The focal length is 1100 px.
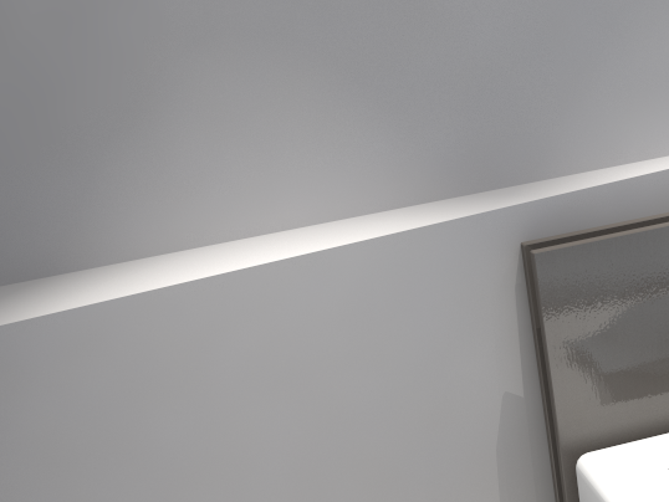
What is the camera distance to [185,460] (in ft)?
6.80

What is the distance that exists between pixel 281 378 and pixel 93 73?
0.67 m

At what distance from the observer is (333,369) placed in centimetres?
211

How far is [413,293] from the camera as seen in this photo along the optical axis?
2.11 metres

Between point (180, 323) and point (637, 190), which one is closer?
point (180, 323)

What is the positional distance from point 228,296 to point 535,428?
70 cm

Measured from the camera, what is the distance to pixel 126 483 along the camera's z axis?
6.74ft

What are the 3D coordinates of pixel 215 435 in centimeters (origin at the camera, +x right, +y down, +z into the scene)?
(-22, 34, 208)

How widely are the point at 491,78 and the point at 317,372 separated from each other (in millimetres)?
676

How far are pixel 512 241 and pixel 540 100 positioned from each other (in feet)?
1.01

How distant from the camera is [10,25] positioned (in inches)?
80.0

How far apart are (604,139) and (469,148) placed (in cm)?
29

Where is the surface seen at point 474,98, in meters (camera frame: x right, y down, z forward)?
(0.28, -0.31, 2.20)

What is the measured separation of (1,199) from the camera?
6.94 feet

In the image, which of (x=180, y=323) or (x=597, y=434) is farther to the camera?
(x=597, y=434)

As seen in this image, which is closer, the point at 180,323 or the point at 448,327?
the point at 180,323

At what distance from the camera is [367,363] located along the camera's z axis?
2.12m

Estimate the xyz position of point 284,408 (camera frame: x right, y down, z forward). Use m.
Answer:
(-0.09, 0.29, 2.10)

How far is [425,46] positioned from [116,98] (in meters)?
0.60

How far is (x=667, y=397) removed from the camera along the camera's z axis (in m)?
2.17

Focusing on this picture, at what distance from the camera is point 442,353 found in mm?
2159
